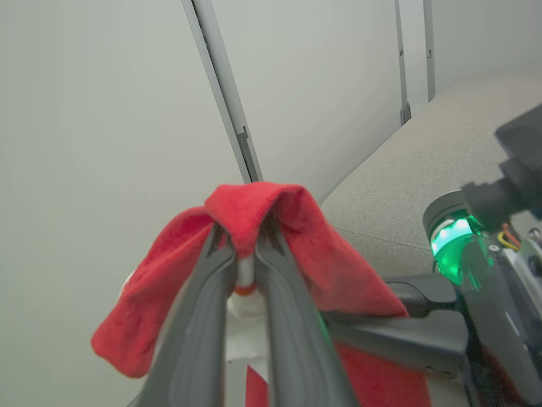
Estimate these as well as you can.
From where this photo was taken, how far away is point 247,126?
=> 747 millimeters
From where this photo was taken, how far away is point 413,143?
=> 680 millimeters
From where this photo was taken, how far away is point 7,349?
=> 430 millimeters
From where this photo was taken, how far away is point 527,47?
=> 1102 millimeters
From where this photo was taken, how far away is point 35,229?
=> 437 millimeters
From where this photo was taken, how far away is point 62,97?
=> 435 millimeters
